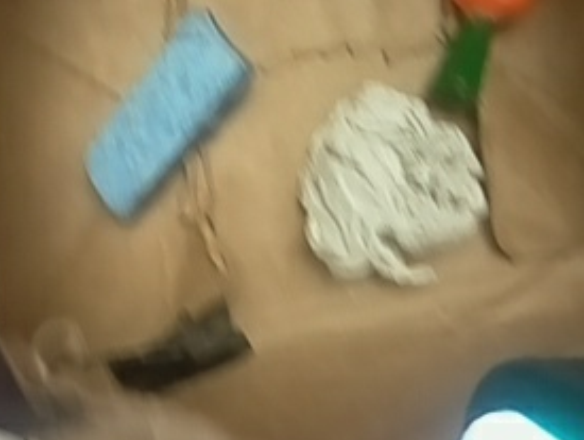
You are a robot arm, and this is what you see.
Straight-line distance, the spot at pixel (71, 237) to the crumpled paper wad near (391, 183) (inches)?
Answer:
4.4
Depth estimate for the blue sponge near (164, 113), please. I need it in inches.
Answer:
8.7
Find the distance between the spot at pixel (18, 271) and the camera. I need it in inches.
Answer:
9.4
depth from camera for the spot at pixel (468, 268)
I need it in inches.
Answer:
10.3
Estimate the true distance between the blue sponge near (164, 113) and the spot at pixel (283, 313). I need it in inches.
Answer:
3.3
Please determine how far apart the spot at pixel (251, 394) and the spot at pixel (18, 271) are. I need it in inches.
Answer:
3.6
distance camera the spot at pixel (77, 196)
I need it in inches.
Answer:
9.5
